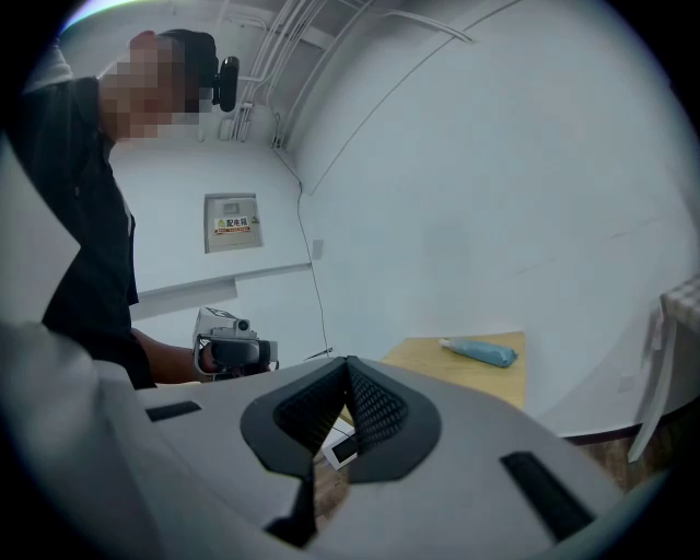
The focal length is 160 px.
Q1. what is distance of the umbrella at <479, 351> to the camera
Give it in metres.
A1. 0.45 metres

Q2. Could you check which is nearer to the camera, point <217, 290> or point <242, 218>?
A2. point <217, 290>

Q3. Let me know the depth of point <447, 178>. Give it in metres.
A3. 0.62 metres

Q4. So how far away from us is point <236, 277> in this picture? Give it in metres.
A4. 1.16 metres

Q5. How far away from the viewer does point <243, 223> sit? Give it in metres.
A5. 1.27 metres

